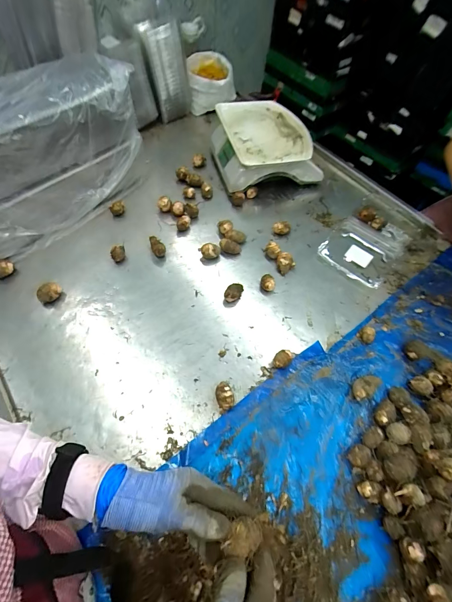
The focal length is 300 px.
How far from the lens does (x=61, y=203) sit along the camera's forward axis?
0.698 meters

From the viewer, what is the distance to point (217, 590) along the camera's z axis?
284 mm

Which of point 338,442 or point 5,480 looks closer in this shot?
point 5,480

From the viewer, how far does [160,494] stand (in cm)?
31.6

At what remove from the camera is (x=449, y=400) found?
552 millimetres

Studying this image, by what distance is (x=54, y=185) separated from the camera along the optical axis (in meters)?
0.672

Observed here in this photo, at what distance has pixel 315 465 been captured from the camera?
53.2cm

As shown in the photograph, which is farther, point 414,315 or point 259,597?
point 414,315

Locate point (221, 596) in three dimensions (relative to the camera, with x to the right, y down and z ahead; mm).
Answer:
(-4, 273, 279)

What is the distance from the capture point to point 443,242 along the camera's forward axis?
80.5 cm

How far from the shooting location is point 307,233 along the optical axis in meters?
0.805

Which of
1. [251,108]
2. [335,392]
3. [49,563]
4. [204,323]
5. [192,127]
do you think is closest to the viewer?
[49,563]

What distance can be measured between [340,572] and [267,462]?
17.9cm

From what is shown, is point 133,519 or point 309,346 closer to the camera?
point 133,519

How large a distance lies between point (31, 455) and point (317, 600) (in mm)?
448

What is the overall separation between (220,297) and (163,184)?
1.483 ft

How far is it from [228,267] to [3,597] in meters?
0.629

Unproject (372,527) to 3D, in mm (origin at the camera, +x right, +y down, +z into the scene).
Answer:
(238, 369, 492)

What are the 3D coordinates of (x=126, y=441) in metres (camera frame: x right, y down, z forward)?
(-0.176, 0.249, 0.534)

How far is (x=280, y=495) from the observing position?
50.4 cm

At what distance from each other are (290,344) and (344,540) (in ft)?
1.118

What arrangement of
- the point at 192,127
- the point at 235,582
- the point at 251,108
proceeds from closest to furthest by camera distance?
1. the point at 235,582
2. the point at 251,108
3. the point at 192,127

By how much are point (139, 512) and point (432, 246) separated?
88.5 cm
